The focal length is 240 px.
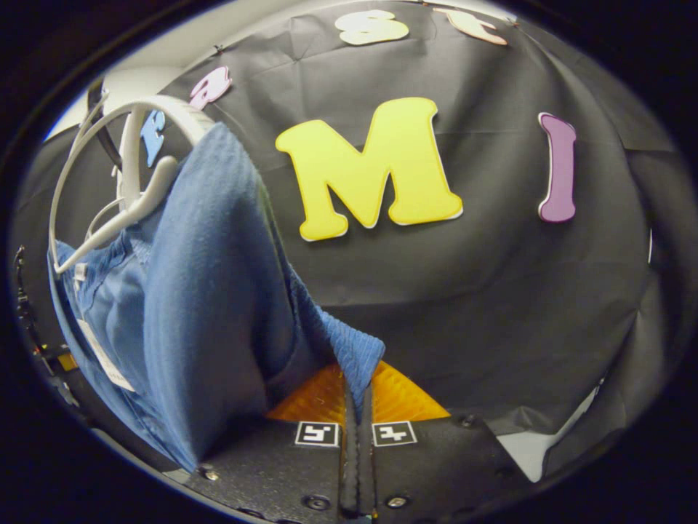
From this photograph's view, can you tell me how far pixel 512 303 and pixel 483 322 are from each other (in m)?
0.08

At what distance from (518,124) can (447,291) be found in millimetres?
456

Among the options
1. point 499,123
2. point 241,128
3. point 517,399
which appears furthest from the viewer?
point 517,399

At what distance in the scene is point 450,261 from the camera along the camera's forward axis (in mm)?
427

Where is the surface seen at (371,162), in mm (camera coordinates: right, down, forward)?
(43, -216, 409)

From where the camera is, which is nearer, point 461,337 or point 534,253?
point 534,253

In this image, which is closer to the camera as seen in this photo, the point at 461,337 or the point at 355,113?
the point at 355,113

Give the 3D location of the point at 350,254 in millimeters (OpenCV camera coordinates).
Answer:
(2, -18, 474)

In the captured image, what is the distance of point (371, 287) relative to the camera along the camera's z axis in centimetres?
48.1

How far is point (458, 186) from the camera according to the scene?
0.39 meters

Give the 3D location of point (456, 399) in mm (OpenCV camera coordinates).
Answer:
(337, 491, 559)

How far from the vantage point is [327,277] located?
0.50m

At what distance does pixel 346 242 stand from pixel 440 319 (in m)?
0.28

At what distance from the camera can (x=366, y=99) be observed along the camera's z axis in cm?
38.7

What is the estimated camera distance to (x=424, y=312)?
47.3 centimetres

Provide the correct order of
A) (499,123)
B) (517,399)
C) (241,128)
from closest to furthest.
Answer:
(499,123) < (241,128) < (517,399)

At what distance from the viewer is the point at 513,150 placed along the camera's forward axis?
334 millimetres

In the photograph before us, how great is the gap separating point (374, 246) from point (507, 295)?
32.7 cm

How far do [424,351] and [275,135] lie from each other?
0.69 metres

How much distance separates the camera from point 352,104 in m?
0.40

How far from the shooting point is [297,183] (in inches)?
18.20

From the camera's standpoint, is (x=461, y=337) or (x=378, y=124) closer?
(x=378, y=124)

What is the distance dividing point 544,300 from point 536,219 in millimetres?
233
